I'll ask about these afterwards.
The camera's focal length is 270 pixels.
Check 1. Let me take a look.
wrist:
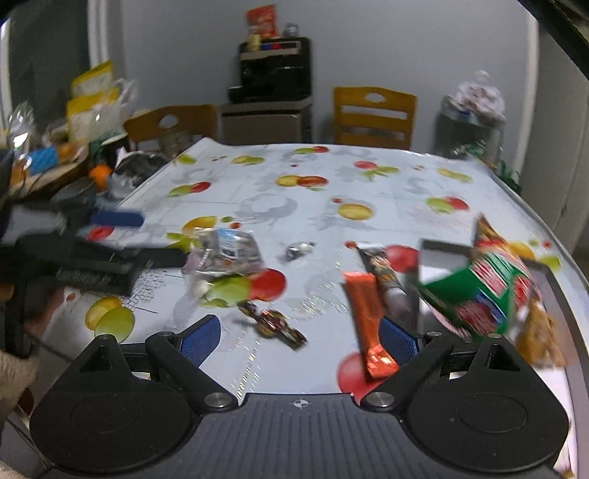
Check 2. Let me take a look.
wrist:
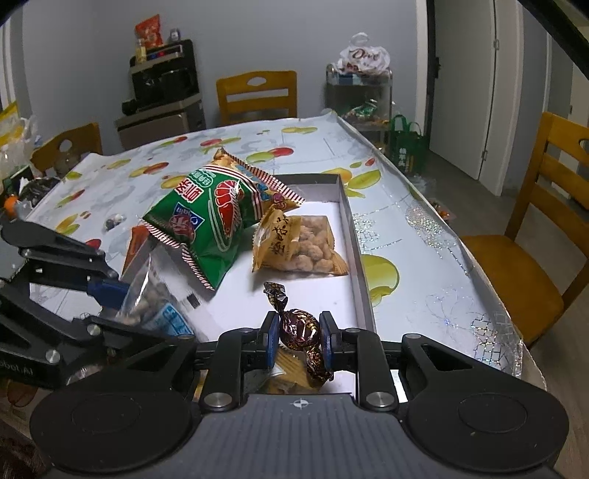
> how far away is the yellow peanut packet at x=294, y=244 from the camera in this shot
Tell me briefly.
Roughly 0.223 metres from the viewpoint.
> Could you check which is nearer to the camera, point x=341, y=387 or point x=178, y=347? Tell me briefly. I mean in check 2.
It's point x=178, y=347.
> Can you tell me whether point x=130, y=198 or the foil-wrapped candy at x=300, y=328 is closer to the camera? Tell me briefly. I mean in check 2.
Closer: the foil-wrapped candy at x=300, y=328
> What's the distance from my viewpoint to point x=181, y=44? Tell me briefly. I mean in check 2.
1.075 metres.
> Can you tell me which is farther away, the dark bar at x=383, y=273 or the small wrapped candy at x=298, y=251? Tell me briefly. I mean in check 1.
The small wrapped candy, by depth.
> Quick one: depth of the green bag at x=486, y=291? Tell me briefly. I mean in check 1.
Roughly 0.180 metres from the viewpoint.
